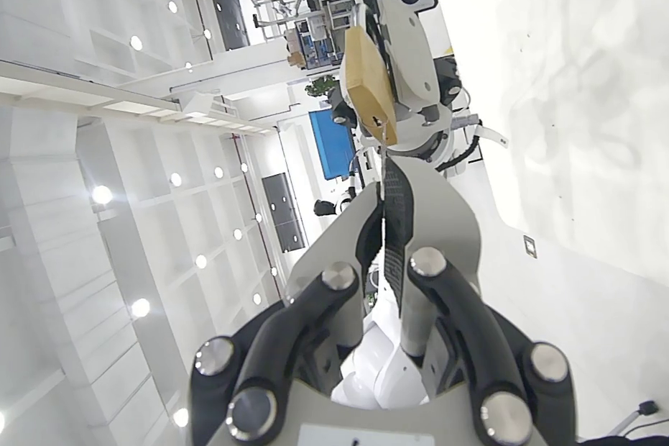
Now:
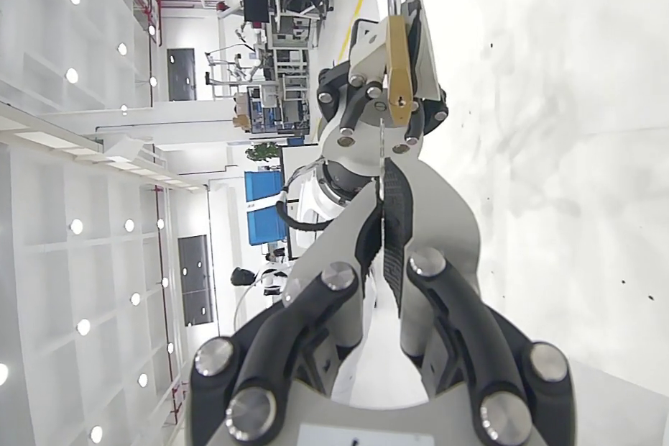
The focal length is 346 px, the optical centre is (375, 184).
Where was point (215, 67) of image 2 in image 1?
[260, 8]
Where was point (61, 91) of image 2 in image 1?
[131, 60]
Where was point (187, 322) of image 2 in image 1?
[283, 249]
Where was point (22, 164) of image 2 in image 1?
[117, 132]
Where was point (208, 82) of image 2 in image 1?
[257, 24]
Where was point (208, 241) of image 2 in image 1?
[288, 178]
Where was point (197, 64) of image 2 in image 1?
[243, 7]
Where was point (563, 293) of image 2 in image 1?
[632, 216]
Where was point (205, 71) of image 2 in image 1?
[251, 14]
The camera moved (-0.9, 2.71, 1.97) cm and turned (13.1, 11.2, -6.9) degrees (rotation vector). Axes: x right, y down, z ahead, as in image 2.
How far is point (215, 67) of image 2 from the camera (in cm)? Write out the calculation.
Match in image 1: (260, 8)
Lens distortion: too large to triangulate
Depth: about 608.2 cm
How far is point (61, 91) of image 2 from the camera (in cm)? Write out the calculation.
Match in image 1: (131, 60)
Lens distortion: too large to triangulate
Depth: about 381.7 cm
